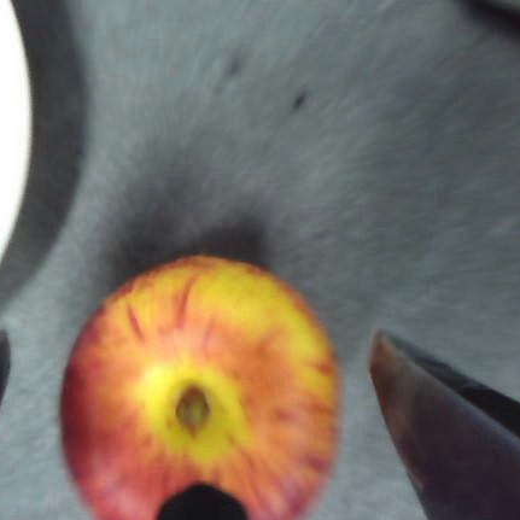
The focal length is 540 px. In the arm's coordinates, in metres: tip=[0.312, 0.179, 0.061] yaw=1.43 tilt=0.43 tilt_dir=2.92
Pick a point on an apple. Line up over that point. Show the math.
Apple: at (202, 392)
Spot straight below the gripper: (192, 344)
Gap right in the image ≈ 0.001 m
Gap up in the image ≈ -0.008 m
Image right, in the arm's axes = (cos(yaw), sin(yaw)) = (cos(1.43), sin(1.43)) = (0.140, 0.990)
Image up, in the arm's axes = (-sin(yaw), cos(yaw)) = (-0.990, 0.140)
Move = gap right × image right + gap up × image up = 0.001 × (0.140, 0.990) + (-0.008) × (-0.990, 0.140) = (0.008, 0.000) m
Target = tip + move = (0.312, 0.179) + (0.008, 0.000) = (0.320, 0.179) m
Distance to move = √(0.008² + 0.000²) = 0.008 m
Lined up to begin with (within 0.02 m)? 0.008 < 0.02, so yes
